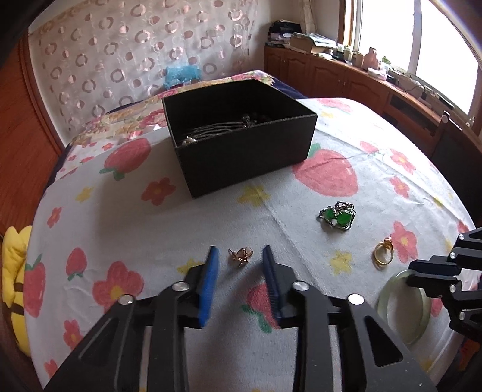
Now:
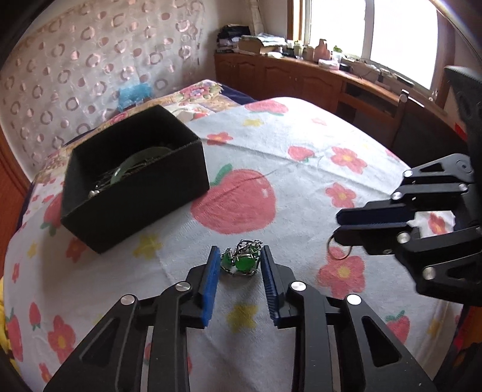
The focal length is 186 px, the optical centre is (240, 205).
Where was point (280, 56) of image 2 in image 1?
[330, 58]
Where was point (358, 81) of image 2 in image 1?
[404, 95]
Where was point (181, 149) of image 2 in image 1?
[304, 117]
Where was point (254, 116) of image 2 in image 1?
[327, 110]
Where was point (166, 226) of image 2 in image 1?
[271, 181]
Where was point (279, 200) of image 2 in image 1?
[359, 178]
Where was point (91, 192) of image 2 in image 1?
[189, 139]
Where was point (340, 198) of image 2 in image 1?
[399, 188]
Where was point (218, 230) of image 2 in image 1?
[318, 191]
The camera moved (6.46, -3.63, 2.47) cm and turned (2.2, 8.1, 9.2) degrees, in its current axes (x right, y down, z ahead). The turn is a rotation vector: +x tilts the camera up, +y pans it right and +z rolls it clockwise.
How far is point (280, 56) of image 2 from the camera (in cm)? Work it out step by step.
Same point in image 1: (330, 58)
Lens distortion: too large to triangulate
Depth ~ 116.5 cm
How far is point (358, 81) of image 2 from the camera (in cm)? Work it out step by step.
Same point in image 1: (404, 95)
Lens distortion: too large to triangulate
Depth ~ 77.3 cm
